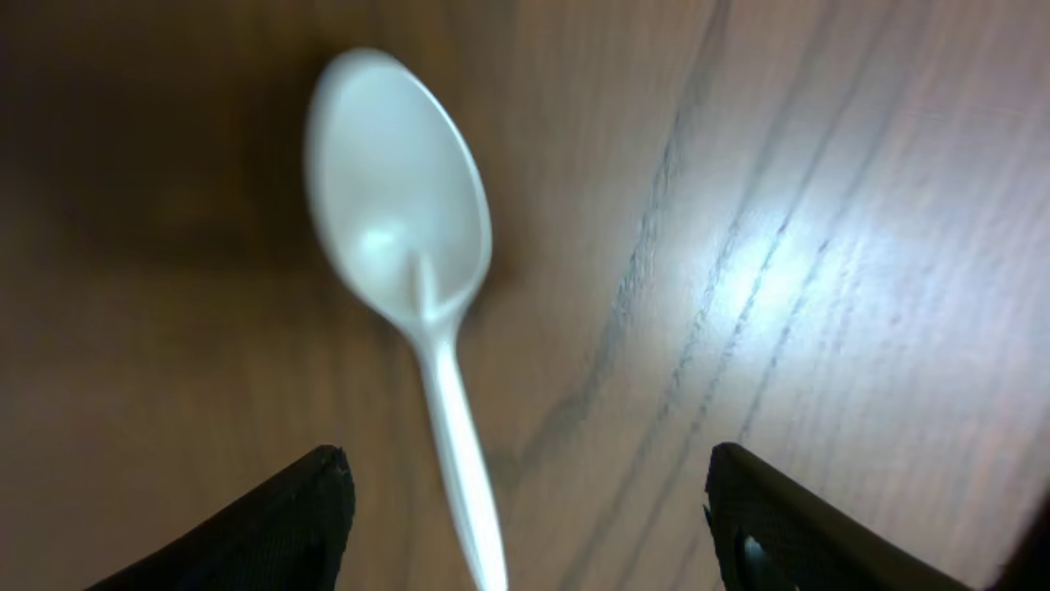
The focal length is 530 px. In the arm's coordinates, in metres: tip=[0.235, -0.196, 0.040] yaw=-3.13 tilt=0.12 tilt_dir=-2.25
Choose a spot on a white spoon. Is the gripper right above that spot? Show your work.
White spoon: pixel (399, 206)
Where the gripper would land: (505, 358)
Gap right in the image ~ -0.024 m
Gap up in the image ~ 0.042 m
Image right, in the arm's axes = (cos(yaw), sin(yaw)) = (cos(-3.13), sin(-3.13)) = (-1.000, -0.012)
Image up, in the arm's axes = (-sin(yaw), cos(yaw)) = (0.012, -1.000)
Move = gap right * image right + gap up * image up = -0.024 * (-1.000, -0.012) + 0.042 * (0.012, -1.000) = (0.025, -0.042) m
Goal = tip + move = (0.235, -0.196) + (0.025, -0.042) = (0.260, -0.238) m
Length of the move = sqrt(0.025**2 + (-0.042)**2) = 0.049 m
Lined up (within 0.02 m)? 0.049 >= 0.02, so no
